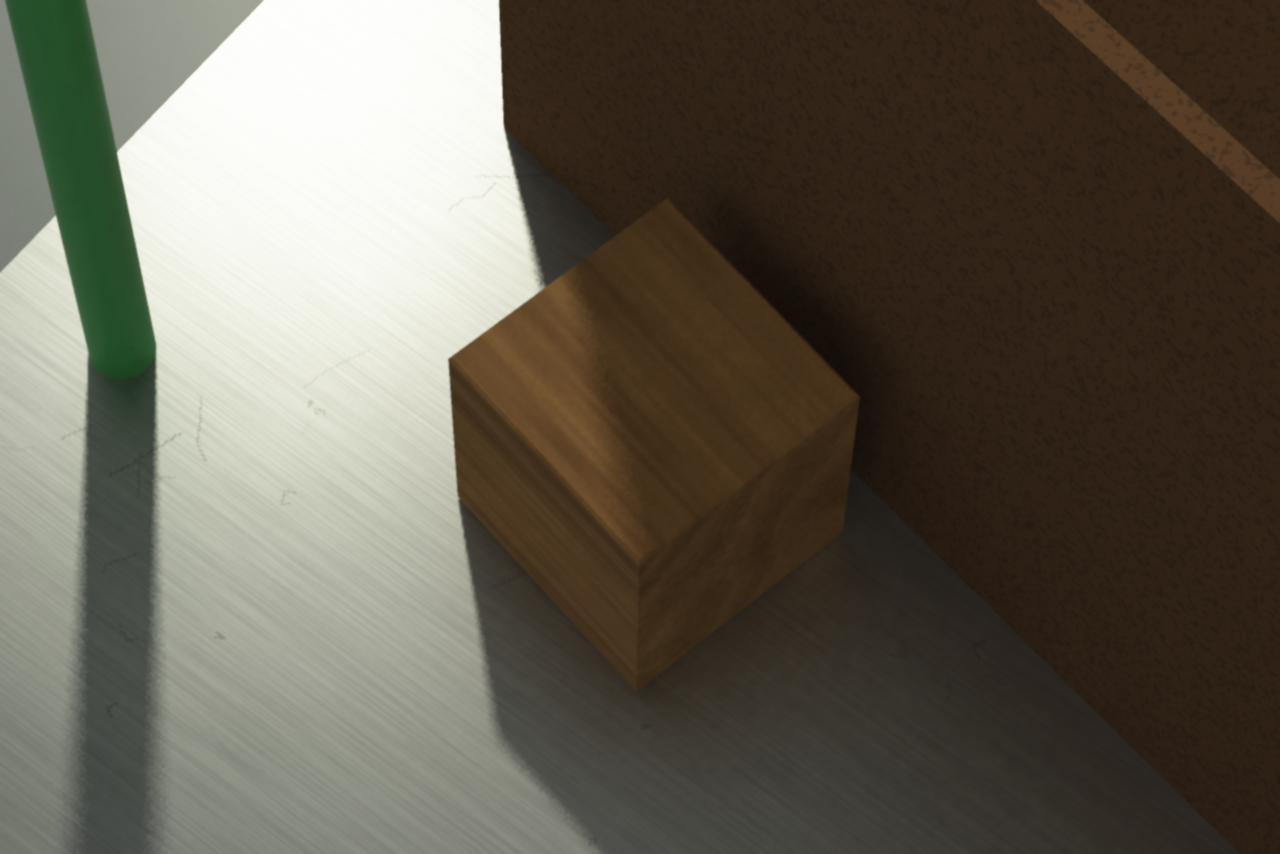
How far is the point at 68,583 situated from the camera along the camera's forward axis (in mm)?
679

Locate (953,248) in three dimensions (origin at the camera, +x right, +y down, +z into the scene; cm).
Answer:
(4.5, -2.6, 60.0)

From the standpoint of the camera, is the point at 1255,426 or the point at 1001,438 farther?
the point at 1001,438

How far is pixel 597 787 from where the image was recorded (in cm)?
66.4

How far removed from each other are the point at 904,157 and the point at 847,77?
0.046 feet

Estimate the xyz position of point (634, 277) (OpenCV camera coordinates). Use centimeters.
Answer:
(-0.1, -2.3, 64.8)

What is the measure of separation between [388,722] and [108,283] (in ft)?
0.274

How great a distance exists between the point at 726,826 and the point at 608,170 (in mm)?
112

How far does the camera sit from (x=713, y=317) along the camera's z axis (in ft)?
2.117

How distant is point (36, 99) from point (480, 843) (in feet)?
0.454

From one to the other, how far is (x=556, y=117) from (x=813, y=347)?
0.207 ft

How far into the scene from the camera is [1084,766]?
2.188 feet

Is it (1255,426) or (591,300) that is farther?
(591,300)

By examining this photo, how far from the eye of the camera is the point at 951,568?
26.84 inches

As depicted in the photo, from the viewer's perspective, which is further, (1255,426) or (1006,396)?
(1006,396)

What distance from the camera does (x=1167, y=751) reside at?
0.657 m

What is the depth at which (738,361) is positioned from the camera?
0.642 m

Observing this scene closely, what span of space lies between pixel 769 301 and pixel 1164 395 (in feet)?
0.361

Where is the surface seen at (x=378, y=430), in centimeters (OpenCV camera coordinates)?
(-4.4, 0.1, 69.2)

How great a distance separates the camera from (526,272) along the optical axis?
706mm

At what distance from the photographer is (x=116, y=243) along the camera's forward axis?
657mm
